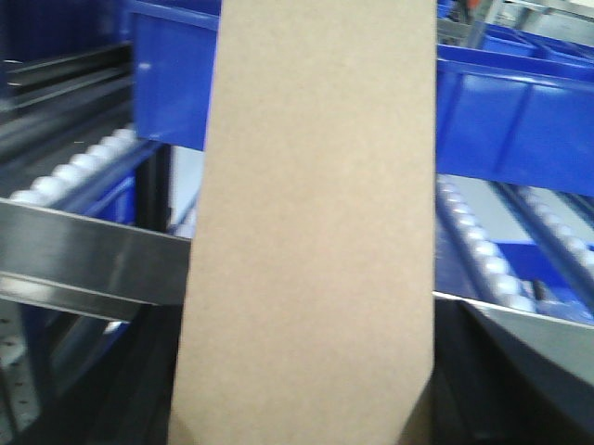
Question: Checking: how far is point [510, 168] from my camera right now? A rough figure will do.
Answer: 71 cm.

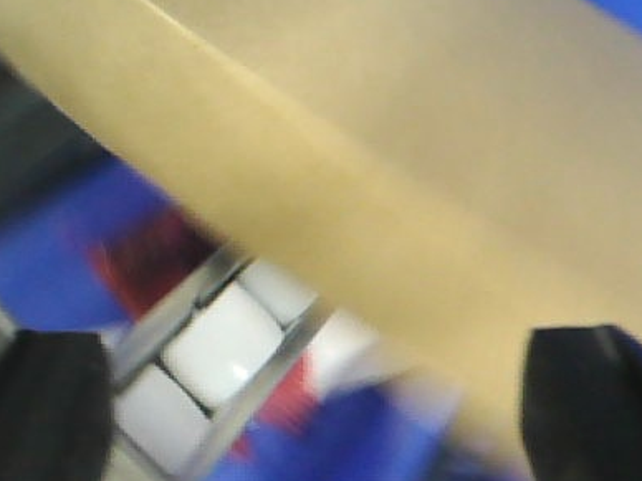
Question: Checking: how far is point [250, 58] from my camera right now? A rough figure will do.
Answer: 24 cm.

